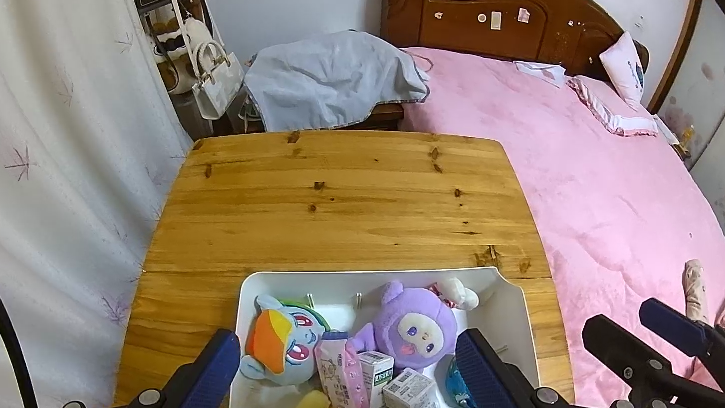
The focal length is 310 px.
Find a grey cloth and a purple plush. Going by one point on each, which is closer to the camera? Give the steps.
Grey cloth: at (323, 81), depth ≈ 83.3 cm
Purple plush: at (414, 327), depth ≈ 30.1 cm
Comparison: 30.1 < 83.3
Closer to the camera: purple plush
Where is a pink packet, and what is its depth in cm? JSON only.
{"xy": [339, 368], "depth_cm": 27.0}
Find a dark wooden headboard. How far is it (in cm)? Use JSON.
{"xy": [436, 7], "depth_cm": 85.1}
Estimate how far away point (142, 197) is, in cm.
53.9
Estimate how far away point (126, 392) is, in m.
0.316
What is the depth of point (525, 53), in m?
1.006
